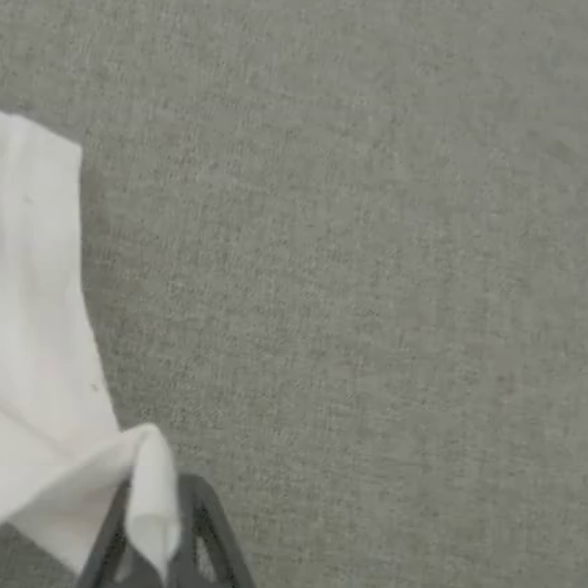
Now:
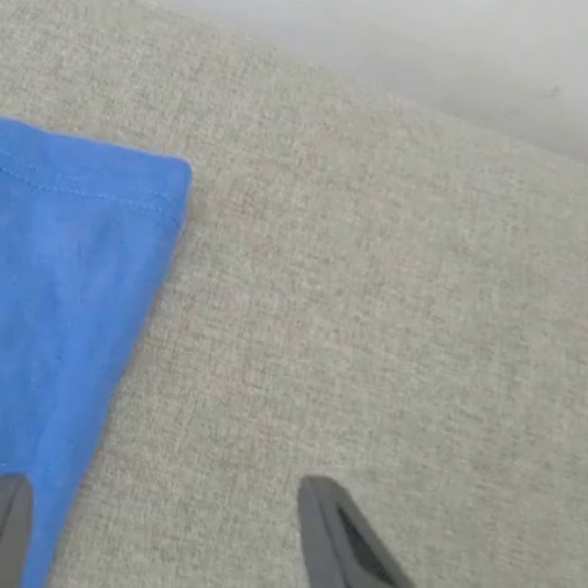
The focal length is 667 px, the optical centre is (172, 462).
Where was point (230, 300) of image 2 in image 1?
out of view
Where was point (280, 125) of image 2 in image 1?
out of view
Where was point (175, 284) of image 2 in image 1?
out of view
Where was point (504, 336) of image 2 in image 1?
out of view
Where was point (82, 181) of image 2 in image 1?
out of view
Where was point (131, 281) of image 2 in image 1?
out of view
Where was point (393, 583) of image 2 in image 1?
on the gripper
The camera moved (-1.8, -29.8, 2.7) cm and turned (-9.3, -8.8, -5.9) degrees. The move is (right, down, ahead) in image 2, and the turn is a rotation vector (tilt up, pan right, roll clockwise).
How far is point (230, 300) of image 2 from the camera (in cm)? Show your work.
Match in image 1: out of view, so can't triangulate
Depth by eye ≈ 17.7 cm
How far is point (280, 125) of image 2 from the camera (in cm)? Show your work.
Match in image 1: out of view, so can't triangulate
Depth by eye ≈ 19.6 cm
